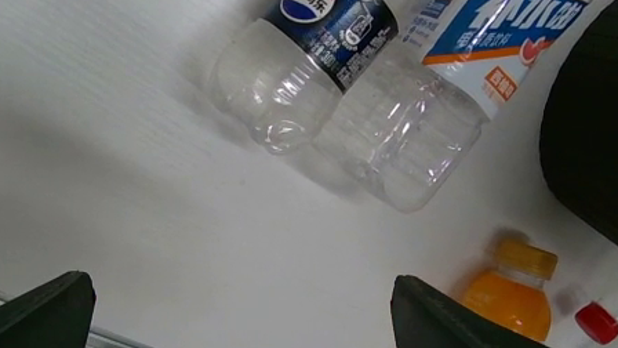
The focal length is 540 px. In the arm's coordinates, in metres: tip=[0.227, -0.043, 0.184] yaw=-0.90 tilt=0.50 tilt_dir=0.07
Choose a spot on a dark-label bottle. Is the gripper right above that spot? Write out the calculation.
Dark-label bottle: at (330, 13)
Spot straight below the gripper: (158, 116)
Gap right in the picture ~ 0.075 m
Gap up in the picture ~ 0.057 m
Picture right, in the arm's axes = (cos(yaw), sin(yaw)) = (cos(-0.90), sin(-0.90)) = (0.622, -0.783)
Picture up, in the arm's axes = (-sin(yaw), cos(yaw)) = (0.783, 0.622)
Move = gap right * picture right + gap up * picture up = 0.075 * (0.622, -0.783) + 0.057 * (0.783, 0.622) = (0.091, -0.023) m
Goal = tip + move = (0.227, -0.043) + (0.091, -0.023) = (0.318, -0.066) m
Distance to move = sqrt(0.091**2 + (-0.023)**2) = 0.094 m
Lined up (within 0.02 m)? 0.094 >= 0.02, so no
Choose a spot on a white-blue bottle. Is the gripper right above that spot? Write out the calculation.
White-blue bottle: at (476, 40)
Spot straight below the gripper: (158, 116)
Gap right in the picture ~ 0.146 m
Gap up in the picture ~ 0.044 m
Picture right, in the arm's axes = (cos(yaw), sin(yaw)) = (cos(-0.90), sin(-0.90)) = (0.622, -0.783)
Picture up, in the arm's axes = (-sin(yaw), cos(yaw)) = (0.783, 0.622)
Move = gap right * picture right + gap up * picture up = 0.146 * (0.622, -0.783) + 0.044 * (0.783, 0.622) = (0.125, -0.087) m
Goal = tip + move = (0.227, -0.043) + (0.125, -0.087) = (0.352, -0.130) m
Distance to move = sqrt(0.125**2 + (-0.087)**2) = 0.152 m
Lined up (within 0.02 m)? 0.152 >= 0.02, so no
